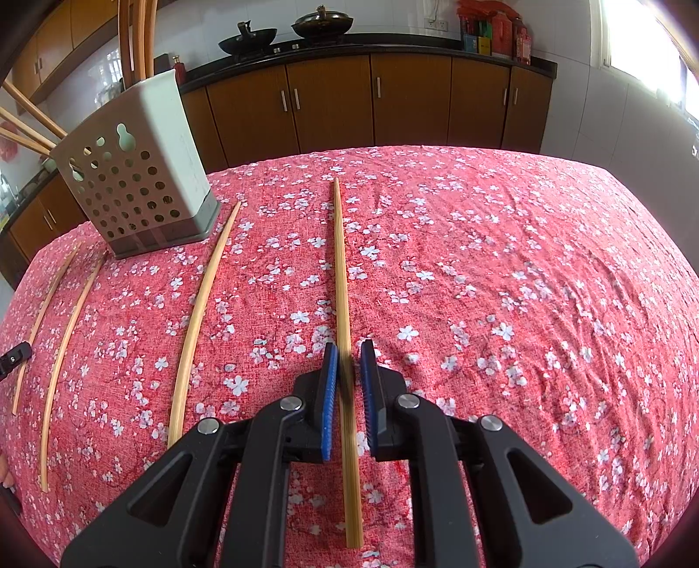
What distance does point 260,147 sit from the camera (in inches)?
45.26

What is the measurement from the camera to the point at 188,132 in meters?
0.164

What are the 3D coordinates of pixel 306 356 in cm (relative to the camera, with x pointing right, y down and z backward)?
(-2.2, 3.7, -13.1)

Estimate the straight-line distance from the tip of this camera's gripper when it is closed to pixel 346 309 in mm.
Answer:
29

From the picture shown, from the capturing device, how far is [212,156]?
1116mm

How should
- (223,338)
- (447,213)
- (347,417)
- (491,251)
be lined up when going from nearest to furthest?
(347,417) → (223,338) → (491,251) → (447,213)

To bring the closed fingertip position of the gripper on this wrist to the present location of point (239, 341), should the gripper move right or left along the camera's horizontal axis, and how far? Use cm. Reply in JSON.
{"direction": "left", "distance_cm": 6.1}

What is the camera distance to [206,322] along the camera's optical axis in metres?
0.147

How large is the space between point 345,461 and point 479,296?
0.115 metres

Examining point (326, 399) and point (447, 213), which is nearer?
point (326, 399)

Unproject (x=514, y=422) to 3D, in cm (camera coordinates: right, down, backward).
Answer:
(7.8, 6.5, -9.7)

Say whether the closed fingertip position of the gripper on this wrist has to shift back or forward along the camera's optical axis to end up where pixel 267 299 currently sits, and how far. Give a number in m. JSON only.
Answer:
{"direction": "forward", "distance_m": 0.027}

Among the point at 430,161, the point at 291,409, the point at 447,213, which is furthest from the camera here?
the point at 430,161

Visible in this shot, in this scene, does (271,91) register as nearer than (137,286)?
No

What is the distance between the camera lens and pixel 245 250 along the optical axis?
0.188 meters

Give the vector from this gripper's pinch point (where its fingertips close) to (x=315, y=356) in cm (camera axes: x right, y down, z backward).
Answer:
(-1.8, 0.0, -0.2)

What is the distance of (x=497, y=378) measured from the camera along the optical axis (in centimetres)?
11.3

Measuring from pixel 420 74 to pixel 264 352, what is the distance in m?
1.373

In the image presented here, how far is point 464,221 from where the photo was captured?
194mm

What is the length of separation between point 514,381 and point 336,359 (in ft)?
0.295

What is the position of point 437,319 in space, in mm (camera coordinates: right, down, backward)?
(47, 19, -139)

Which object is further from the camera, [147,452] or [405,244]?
[405,244]

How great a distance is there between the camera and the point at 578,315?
128 mm

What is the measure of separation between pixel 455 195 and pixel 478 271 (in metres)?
0.092

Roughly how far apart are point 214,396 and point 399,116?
1381 mm

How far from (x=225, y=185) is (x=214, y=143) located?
1116mm

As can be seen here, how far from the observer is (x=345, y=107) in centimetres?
106.7
